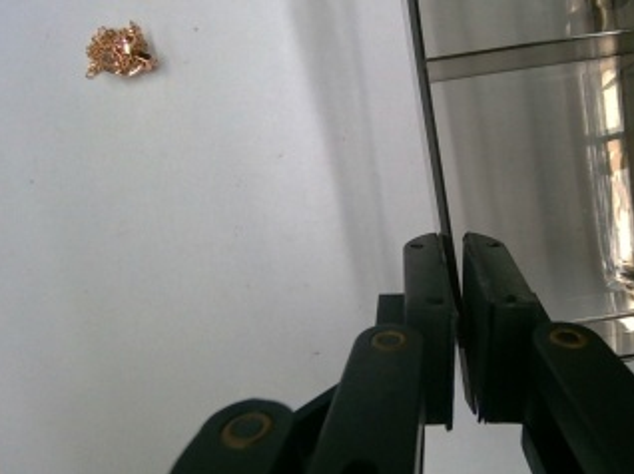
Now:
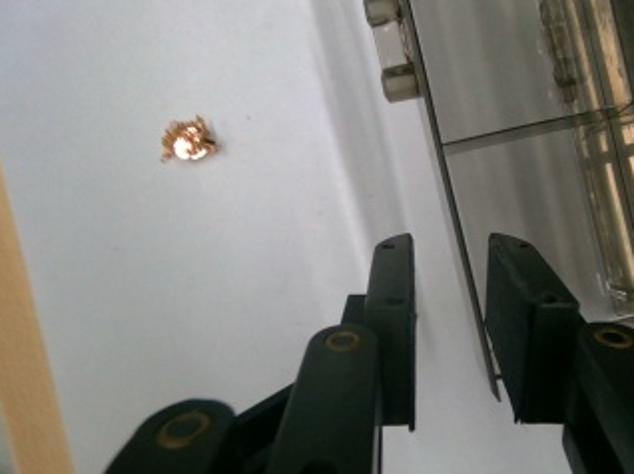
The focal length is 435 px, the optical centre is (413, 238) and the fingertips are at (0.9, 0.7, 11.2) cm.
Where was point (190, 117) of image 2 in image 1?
[123, 23]
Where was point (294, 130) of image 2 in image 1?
[251, 49]
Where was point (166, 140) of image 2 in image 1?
[92, 50]
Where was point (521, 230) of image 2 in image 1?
[526, 194]
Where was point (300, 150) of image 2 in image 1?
[258, 75]
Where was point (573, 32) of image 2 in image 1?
out of view
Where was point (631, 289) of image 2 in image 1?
out of view
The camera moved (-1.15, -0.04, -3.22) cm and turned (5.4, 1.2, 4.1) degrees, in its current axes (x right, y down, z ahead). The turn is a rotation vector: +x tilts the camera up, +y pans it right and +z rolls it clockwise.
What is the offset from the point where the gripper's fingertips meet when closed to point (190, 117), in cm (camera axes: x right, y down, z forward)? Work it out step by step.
Same point in image 1: (123, 23)
Lens distortion: small
With the camera's turn undone = (123, 23) rotated by (-5.4, -1.2, -4.1) degrees = (108, 90)
Shift in x = 108 - 190 = -82 px
Pixels from centre = 108 - 413 = -305 px
Depth = (focal length * move right - pixels from centre * move ahead) / shift = (435 * (-1.15) - (-305) * (-3.22)) / (-82) = (-500.25 - 982.1) / (-82) = -1482.35 / (-82) = 18.1 cm
Right of the camera = (x - centre x) * depth / focal length = (190 - 413) * 18.1 / 435 = -9.3 cm
Down from the camera = (y - centre y) * depth / focal length = (117 - 238) * 18.1 / 435 = -5.0 cm
Offset = (right, down, depth) - fingertips = (-9.3, -5.0, 18.1) - (0.9, 0.7, 11.2) = (-10.2, -5.7, 6.9) cm
Between the fingers? no
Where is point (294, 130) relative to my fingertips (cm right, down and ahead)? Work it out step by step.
Same point in image 1: (251, 49)
Lens distortion: small
With the camera's turn undone = (251, 49) rotated by (-5.4, -1.2, -4.1) degrees = (235, 106)
Shift in x = 235 - 294 = -59 px
Pixels from centre = 235 - 413 = -178 px
Depth = (focal length * move right - pixels from centre * move ahead) / shift = (435 * (-1.15) - (-178) * (-3.22)) / (-59) = (-500.25 - 573.16) / (-59) = -1073.41 / (-59) = 18.2 cm
Right of the camera = (x - centre x) * depth / focal length = (294 - 413) * 18.2 / 435 = -5.0 cm
Down from the camera = (y - centre y) * depth / focal length = (130 - 238) * 18.2 / 435 = -4.5 cm
Offset = (right, down, depth) - fingertips = (-5.0, -4.5, 18.2) - (0.9, 0.7, 11.2) = (-5.9, -5.2, 7.0) cm
Between the fingers? no
